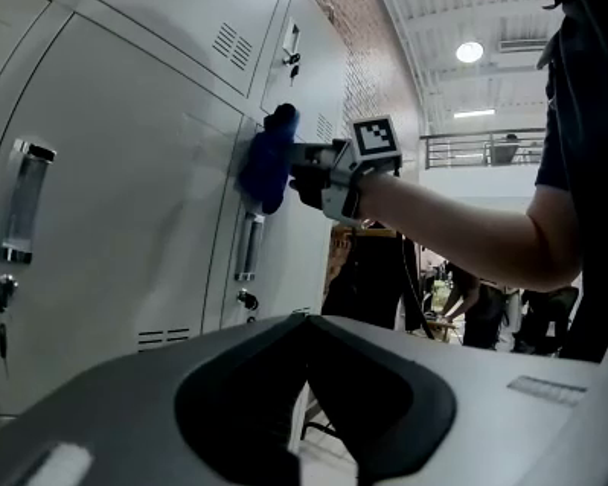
I want to know how far the point at column 438, row 169 is from the camera.
A. 4.52 m
B. 7.43 m
A
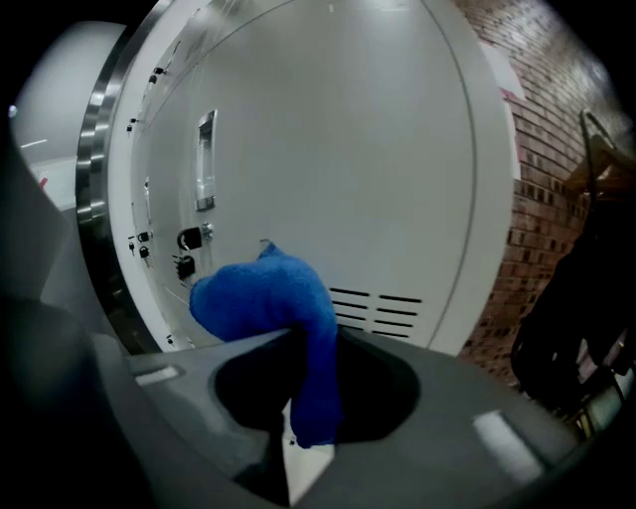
I want to know how far the point at column 439, row 196 is from the camera.
A. 0.05 m
B. 0.08 m
C. 0.12 m
B
